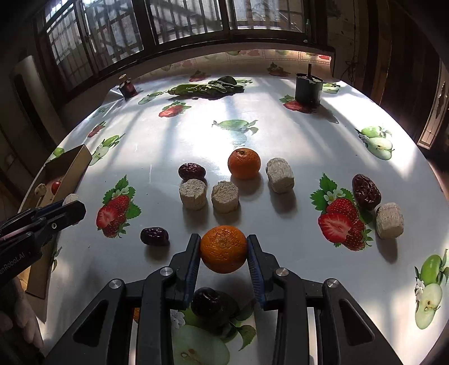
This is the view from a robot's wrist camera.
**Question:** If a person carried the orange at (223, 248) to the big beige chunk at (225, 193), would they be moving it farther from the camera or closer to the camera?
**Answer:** farther

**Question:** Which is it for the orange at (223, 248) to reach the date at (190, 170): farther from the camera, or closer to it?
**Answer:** farther

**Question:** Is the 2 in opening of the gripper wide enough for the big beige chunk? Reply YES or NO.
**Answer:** YES

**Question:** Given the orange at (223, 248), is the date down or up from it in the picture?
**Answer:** up

